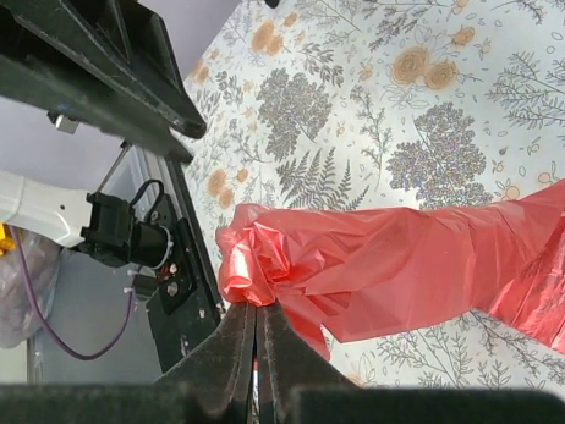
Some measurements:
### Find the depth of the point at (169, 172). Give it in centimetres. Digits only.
77.4

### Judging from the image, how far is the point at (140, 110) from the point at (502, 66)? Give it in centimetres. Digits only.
34.0

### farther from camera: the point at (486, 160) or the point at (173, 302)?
point at (173, 302)

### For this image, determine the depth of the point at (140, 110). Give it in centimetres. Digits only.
19.5

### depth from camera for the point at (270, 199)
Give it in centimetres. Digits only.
57.9

